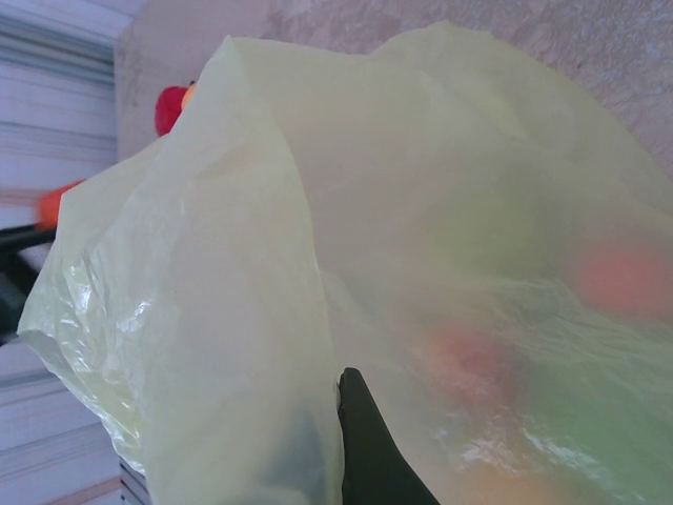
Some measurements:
**Question:** farther from camera: point <533, 397> than point <352, 52>?
**Answer:** No.

**Question:** What is the depth value of point <551, 309> in centimetres? Round it. Leave out the unit.
**Answer:** 23

**Question:** Estimate how far point <595, 105> lies from point <533, 397> in the physical scene. Report lengths in centimetres. Round it. Leave out the unit.
**Answer:** 16

**Question:** Estimate the true distance between point <551, 309> and point <335, 38>. Report lengths in centimetres. Round it. Leave out the unit.
**Answer:** 27

**Question:** Judging from the image, how far is point <352, 52> from point <431, 460> in centimetres? Round it. Leave out the unit.
**Answer:** 31

**Question:** Along the camera's optical axis, how much farther is point <335, 38> than point <589, 94> in centimetres? Round it. Leave out the unit.
**Answer:** 13

